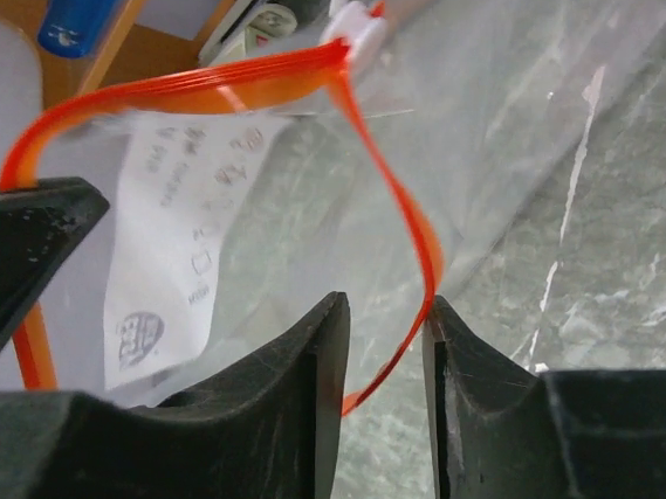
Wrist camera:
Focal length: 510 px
**Distance from camera to the surface at (254, 255) minus distance to the surface at (393, 131): what is it?**
approx. 15.9 cm

**Now find how far the surface at (427, 62) is from the surface at (393, 131).**
approx. 5.7 cm

**How far from the camera would you say the surface at (588, 49) is?**
approx. 26.7 cm

**what's the gap in depth from the surface at (630, 101) to the surface at (427, 62)**
approx. 11.4 cm

**Camera-to-surface at (279, 167) range?**
approx. 51.5 cm

**Distance of the surface at (451, 40) from the lens?**
approx. 34.5 cm

